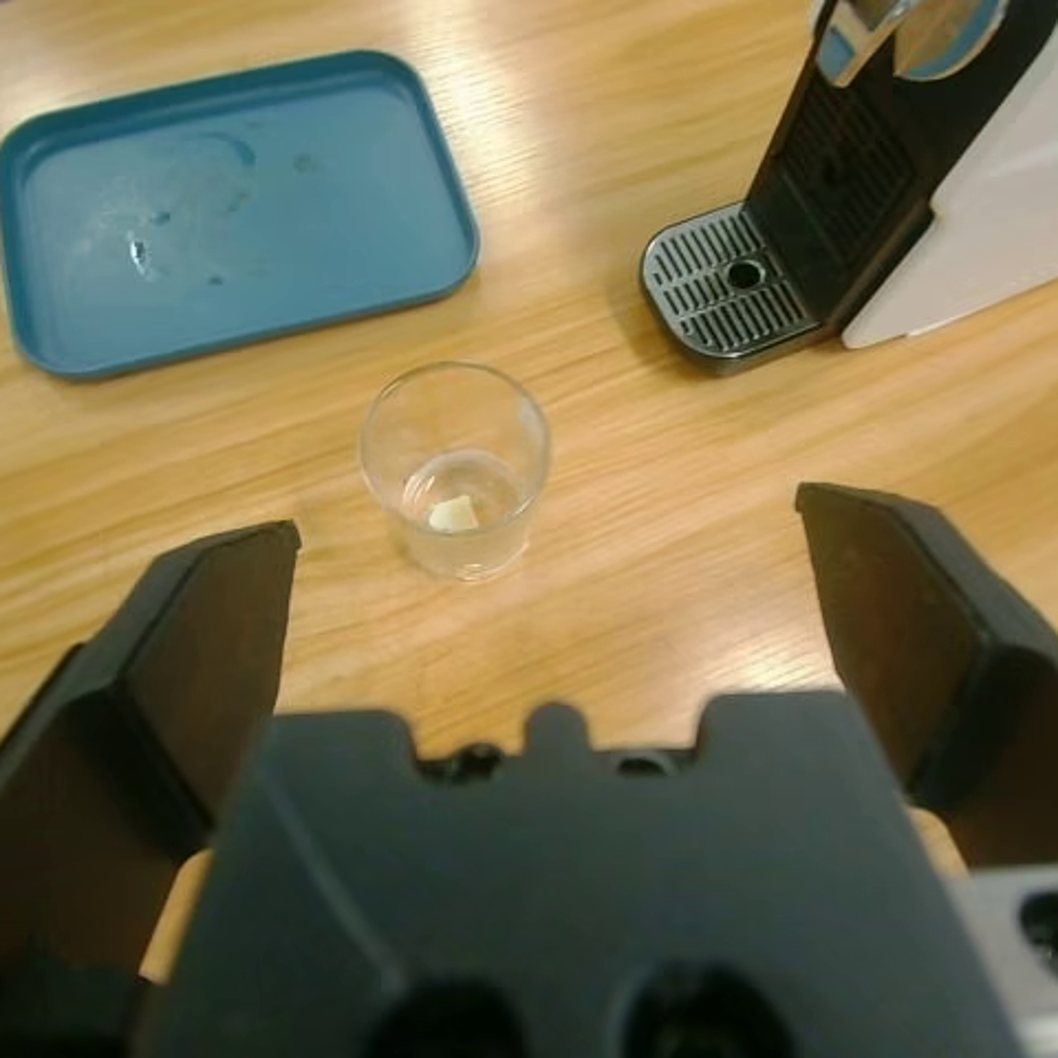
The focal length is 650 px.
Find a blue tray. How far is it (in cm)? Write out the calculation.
Location: (230, 203)
Endpoints: (0, 263), (451, 157)
Span in pixels = √((451 - 0)² + (263 - 157)²) = 463 px
Real span ≈ 24.2 cm
Depth = focal length × real span / span in pixels = 650 × 24.2 / 463 = 34.0 cm
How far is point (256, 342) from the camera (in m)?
0.339
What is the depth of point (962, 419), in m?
0.359
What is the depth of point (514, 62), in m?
0.397
